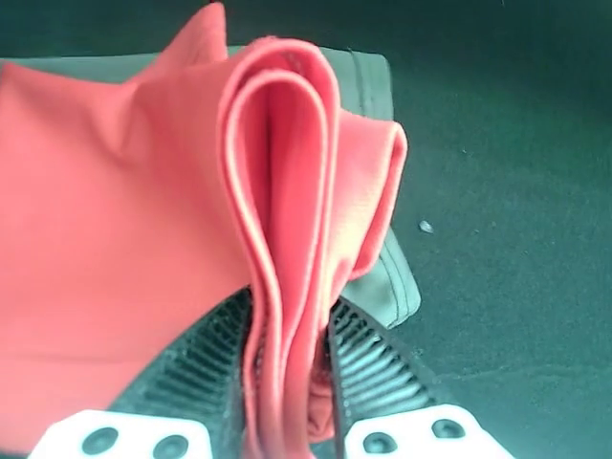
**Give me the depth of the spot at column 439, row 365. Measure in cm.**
27.7cm

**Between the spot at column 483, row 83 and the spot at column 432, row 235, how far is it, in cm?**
11.9cm

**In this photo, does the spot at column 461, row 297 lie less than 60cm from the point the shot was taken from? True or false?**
True

